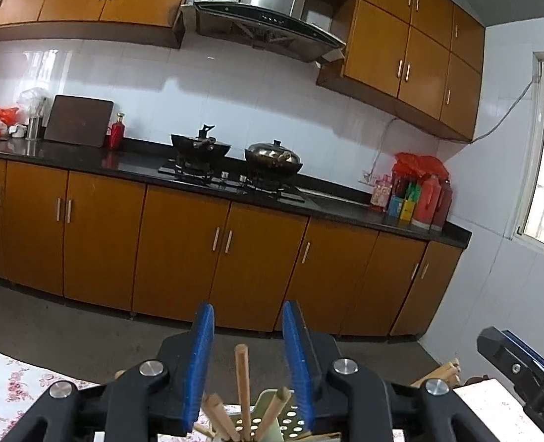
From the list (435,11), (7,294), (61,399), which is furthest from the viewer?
(435,11)

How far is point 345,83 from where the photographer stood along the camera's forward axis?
165.1 cm

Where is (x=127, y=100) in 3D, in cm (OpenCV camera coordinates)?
(-86.1, -74.4, 160.4)

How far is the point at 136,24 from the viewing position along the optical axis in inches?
46.72

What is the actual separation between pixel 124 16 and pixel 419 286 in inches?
89.51

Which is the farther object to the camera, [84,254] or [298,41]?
[298,41]

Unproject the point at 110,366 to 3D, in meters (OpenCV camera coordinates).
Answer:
(-0.676, 0.617, 1.054)

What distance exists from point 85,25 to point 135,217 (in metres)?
1.11

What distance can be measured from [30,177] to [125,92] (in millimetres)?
803

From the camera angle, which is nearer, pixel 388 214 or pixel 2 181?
pixel 2 181

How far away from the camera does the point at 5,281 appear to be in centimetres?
122.5

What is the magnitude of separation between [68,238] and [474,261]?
2.34 metres

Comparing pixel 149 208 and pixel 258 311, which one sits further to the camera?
pixel 258 311

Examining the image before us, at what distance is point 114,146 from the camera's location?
5.216ft

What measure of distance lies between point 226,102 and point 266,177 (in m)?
0.57

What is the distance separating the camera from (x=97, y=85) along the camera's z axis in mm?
1530

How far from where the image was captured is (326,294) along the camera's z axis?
1.60 meters

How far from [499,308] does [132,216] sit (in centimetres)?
206.8

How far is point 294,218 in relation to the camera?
4.715ft

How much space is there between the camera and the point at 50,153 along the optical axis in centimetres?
121.4

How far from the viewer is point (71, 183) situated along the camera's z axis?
114.5 cm

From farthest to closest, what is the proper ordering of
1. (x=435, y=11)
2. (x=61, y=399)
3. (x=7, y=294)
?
(x=435, y=11), (x=7, y=294), (x=61, y=399)

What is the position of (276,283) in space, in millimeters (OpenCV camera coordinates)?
(25, 311, 1515)
